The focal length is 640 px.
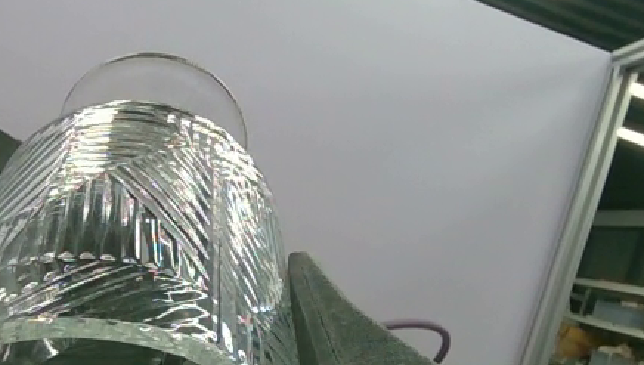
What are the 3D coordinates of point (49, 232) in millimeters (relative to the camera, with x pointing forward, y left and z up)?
(99, 44, -8)

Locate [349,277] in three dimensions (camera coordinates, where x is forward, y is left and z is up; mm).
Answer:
(881, -34, -129)

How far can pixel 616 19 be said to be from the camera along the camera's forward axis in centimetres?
312.3

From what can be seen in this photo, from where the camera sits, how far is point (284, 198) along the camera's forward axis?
2.863 ft

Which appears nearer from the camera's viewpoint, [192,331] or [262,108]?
[192,331]

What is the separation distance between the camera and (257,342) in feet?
0.33

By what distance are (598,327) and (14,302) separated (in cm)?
623.2

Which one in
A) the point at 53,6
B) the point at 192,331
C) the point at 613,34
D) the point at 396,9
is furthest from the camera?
the point at 613,34

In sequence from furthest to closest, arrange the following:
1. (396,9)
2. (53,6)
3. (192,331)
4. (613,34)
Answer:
(613,34), (396,9), (53,6), (192,331)

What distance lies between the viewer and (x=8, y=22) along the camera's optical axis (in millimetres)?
831

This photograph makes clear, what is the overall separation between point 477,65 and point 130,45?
48.8 cm

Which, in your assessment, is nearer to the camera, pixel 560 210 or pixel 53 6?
pixel 53 6

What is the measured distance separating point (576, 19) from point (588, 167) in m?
2.56

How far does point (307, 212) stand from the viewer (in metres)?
0.88

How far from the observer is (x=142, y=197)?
0.356 ft

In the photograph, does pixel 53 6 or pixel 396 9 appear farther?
pixel 396 9

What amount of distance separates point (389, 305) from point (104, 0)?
57.4 cm

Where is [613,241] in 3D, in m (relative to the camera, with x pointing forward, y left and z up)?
(5.780, -2.488, -0.509)

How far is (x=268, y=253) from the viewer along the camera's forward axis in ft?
0.40

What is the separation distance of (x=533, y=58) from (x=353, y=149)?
0.29m

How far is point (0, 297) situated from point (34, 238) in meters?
0.01

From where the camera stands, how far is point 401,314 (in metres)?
0.89

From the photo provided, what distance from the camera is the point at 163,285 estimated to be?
9.5cm
